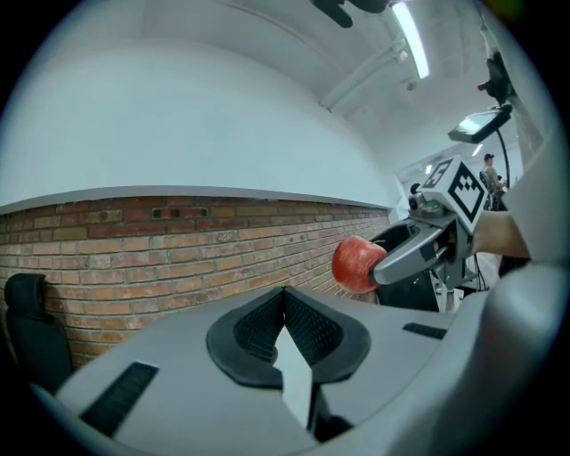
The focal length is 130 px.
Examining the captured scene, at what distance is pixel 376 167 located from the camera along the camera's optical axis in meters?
2.20

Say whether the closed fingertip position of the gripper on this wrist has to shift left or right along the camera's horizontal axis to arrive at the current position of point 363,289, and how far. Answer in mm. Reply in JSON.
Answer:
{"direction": "right", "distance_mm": 88}

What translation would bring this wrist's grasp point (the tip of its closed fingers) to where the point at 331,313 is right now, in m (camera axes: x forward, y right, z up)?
(-0.044, 0.020, 0.003)

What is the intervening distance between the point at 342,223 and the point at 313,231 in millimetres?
413

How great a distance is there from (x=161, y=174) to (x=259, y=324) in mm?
529

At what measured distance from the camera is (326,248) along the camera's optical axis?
93.9 cm

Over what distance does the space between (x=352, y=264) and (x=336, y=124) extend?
2.02 m

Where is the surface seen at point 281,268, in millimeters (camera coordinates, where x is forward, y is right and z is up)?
(696, -8, -229)

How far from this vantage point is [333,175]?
0.99 meters

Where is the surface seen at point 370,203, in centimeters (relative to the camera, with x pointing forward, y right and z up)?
(141.2, 103.2, 26.2)

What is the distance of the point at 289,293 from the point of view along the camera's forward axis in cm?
9.6

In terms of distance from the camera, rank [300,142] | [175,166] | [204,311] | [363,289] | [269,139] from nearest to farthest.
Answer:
[204,311] < [363,289] < [175,166] < [269,139] < [300,142]

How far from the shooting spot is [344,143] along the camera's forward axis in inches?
54.49

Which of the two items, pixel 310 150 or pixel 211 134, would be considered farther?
pixel 310 150

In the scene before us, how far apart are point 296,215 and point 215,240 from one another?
0.49 meters

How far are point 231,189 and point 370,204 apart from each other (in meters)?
1.60

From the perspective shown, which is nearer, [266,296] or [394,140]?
[266,296]

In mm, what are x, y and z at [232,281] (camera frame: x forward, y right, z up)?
(542, -220, -246)

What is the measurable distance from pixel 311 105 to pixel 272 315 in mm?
1801

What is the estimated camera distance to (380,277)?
0.12 meters

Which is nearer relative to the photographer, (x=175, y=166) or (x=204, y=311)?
(x=204, y=311)

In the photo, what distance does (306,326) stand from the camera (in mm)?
77

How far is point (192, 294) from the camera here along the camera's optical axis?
1.438 ft

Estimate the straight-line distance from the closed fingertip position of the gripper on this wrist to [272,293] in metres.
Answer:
0.02

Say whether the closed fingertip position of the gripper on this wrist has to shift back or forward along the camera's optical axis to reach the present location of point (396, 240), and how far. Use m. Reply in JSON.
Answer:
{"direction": "forward", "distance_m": 0.066}

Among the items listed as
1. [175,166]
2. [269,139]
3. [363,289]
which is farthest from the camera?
[269,139]

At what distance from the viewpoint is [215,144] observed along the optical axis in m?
0.48
